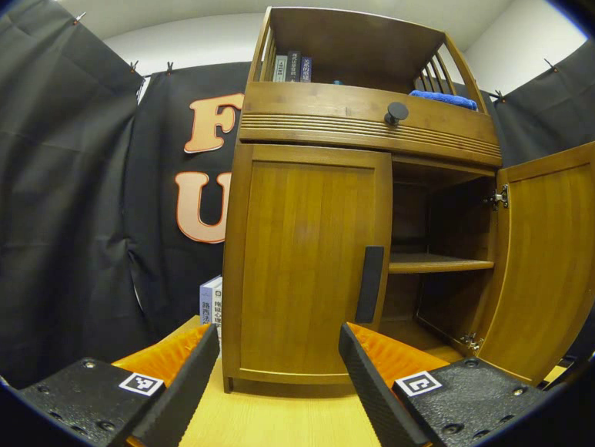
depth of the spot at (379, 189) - 389 millimetres
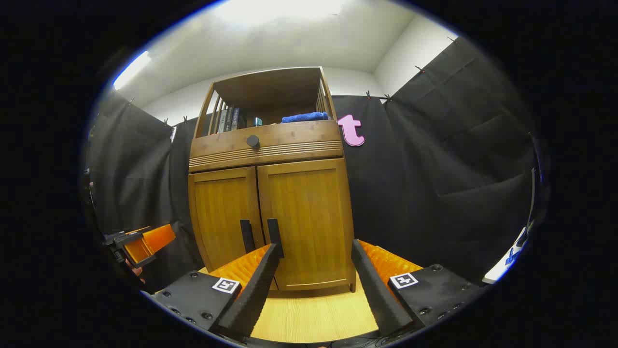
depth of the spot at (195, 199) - 444 millimetres
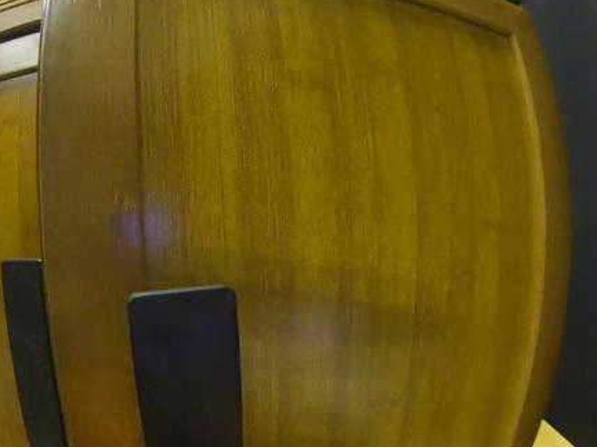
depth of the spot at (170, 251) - 146 millimetres
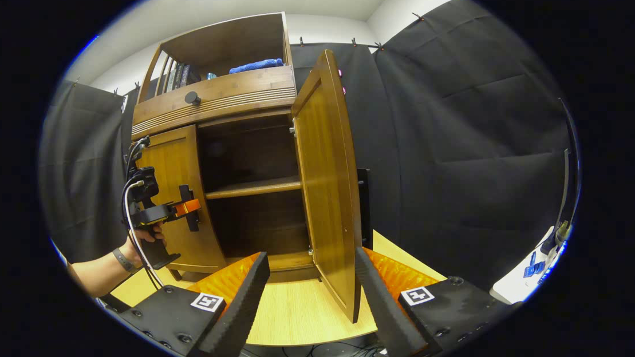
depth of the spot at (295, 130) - 464 millimetres
